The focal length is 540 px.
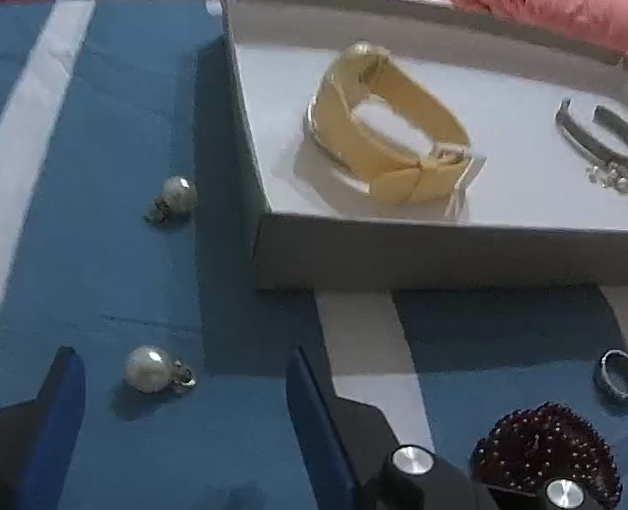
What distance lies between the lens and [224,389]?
14.8cm

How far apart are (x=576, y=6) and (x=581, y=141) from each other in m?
1.025

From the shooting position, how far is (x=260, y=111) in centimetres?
24.6

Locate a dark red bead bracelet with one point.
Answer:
[546,450]

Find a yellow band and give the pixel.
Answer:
(390, 133)

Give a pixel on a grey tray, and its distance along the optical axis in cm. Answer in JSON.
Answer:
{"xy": [494, 255], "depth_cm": 17.9}

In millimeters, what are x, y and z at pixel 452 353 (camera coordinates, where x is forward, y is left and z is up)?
(174, -47, -32)

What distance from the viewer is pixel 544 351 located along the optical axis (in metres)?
0.182

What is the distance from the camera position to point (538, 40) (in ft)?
1.136

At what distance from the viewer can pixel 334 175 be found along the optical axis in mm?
221

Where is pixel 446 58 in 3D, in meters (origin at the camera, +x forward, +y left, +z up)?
(0.328, -0.092, 0.125)

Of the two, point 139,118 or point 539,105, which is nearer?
point 139,118

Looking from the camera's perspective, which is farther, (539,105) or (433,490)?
(539,105)

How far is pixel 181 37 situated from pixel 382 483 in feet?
0.922

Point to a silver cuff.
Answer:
(598, 129)

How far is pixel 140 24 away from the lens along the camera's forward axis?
0.974ft

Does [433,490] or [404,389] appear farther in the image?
[404,389]

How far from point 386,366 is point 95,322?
3.60 inches

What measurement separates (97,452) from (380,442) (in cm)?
7.9

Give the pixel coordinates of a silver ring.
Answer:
(618, 374)

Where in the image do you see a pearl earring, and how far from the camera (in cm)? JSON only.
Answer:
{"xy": [148, 367], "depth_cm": 13.7}

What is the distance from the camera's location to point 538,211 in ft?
0.779

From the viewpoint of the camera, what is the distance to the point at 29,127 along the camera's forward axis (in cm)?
21.1
